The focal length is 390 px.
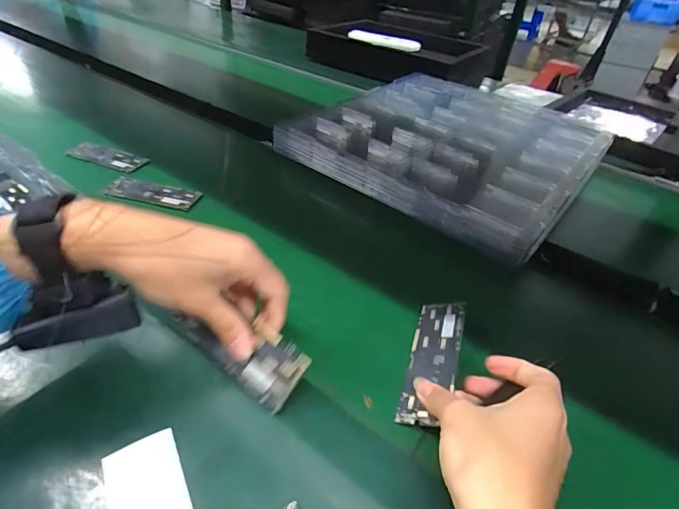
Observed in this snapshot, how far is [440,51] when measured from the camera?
1.028 meters

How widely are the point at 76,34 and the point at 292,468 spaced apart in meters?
1.751

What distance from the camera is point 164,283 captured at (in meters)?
0.274

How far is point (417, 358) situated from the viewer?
0.350 meters

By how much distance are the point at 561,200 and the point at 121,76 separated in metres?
0.912

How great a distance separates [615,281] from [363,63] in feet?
2.524

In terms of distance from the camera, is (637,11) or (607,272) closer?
(607,272)

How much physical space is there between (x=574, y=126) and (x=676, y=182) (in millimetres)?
173

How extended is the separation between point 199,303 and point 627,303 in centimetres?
44.4

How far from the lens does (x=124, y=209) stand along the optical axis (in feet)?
0.903

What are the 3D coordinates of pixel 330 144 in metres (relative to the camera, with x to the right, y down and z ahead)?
(-0.013, -0.167, 0.599)

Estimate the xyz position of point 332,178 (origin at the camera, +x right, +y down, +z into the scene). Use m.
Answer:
(-0.011, -0.113, 0.585)

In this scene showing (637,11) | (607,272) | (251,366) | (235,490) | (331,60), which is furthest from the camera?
(637,11)

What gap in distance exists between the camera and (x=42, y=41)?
98.9cm

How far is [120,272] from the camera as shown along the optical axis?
0.265m

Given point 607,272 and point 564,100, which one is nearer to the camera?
point 607,272

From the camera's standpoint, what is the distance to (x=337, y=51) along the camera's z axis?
3.311 feet

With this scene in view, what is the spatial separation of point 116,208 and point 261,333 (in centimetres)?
13.9

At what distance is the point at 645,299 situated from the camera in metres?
0.426

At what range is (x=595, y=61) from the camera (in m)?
2.132

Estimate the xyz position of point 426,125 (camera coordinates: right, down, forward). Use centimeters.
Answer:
(15.0, -22.4, 68.0)

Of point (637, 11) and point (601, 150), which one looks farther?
point (637, 11)

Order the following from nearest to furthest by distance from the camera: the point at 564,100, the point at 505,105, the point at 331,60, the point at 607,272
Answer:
the point at 607,272
the point at 505,105
the point at 564,100
the point at 331,60
